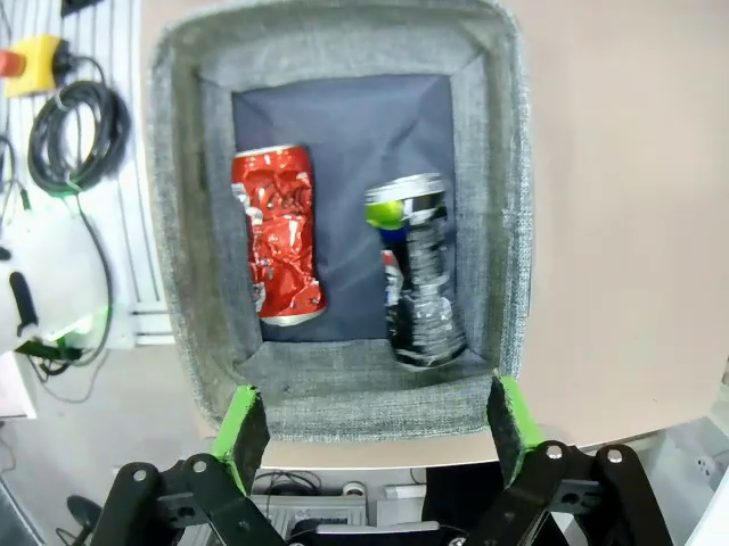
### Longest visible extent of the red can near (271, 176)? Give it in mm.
124 millimetres

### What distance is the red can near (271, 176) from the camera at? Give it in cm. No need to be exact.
27 centimetres

